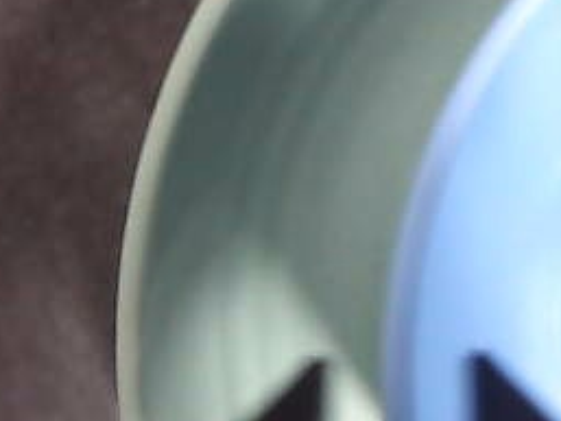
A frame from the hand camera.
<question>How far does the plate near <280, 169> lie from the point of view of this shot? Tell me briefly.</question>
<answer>About 0.153 meters.</answer>
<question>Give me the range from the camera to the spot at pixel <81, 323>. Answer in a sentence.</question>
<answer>I'd estimate 0.161 meters.</answer>
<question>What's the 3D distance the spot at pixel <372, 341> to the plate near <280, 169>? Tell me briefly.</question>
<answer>About 0.032 meters.</answer>
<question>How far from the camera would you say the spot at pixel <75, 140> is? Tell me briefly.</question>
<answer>Around 0.161 meters.</answer>
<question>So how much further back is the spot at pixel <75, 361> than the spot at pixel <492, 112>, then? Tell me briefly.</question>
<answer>0.036 meters farther.</answer>
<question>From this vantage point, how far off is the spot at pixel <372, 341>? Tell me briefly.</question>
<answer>Estimated at 0.160 meters.</answer>
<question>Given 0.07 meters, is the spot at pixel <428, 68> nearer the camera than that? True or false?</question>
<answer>False.</answer>
